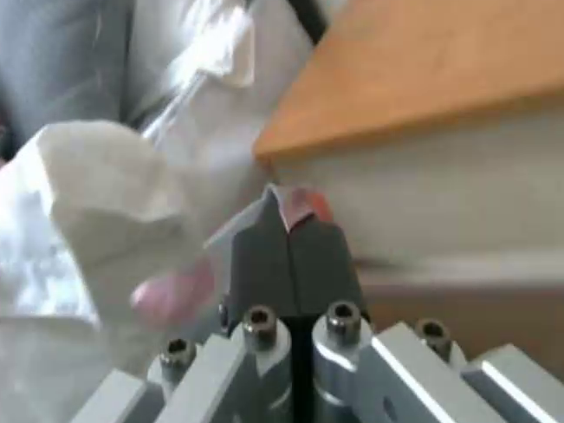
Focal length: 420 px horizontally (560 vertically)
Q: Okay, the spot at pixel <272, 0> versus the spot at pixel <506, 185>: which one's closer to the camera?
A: the spot at pixel <506, 185>
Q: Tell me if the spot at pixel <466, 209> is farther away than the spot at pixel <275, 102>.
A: no
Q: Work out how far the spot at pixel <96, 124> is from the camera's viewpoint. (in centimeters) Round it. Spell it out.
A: forty centimetres
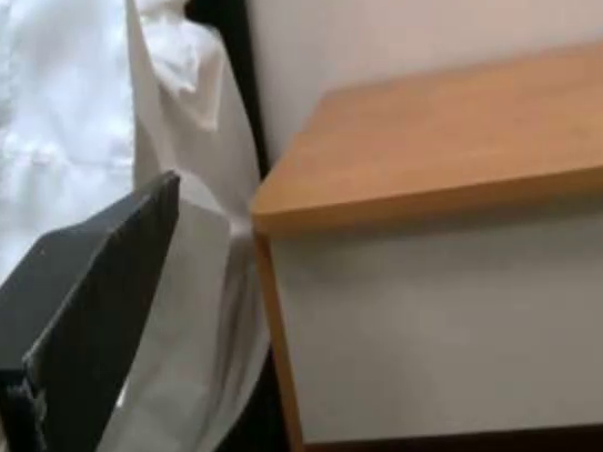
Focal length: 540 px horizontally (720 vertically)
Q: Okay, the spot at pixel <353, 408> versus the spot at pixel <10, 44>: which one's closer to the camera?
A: the spot at pixel <10, 44>
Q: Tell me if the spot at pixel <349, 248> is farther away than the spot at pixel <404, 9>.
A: no
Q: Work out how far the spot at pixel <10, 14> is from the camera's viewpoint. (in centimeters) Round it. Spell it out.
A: fourteen centimetres
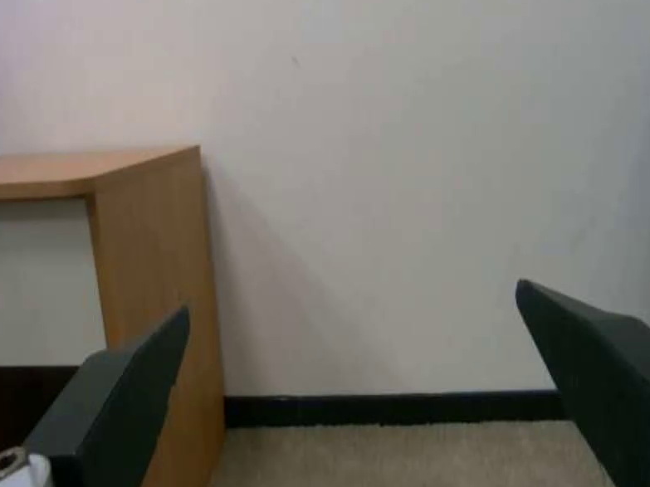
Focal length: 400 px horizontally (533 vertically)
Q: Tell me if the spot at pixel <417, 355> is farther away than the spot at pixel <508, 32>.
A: yes
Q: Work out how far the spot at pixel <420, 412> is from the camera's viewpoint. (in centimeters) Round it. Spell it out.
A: eighty centimetres
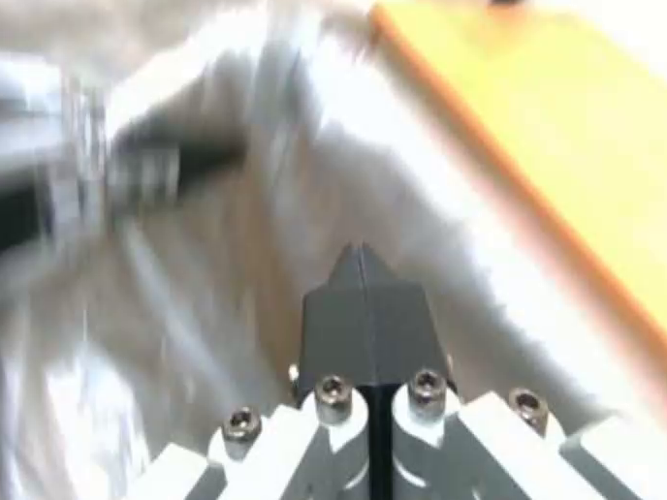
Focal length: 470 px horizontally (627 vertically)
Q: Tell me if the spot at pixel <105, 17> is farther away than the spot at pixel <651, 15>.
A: no
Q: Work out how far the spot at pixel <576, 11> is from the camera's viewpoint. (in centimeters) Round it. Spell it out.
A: sixty centimetres
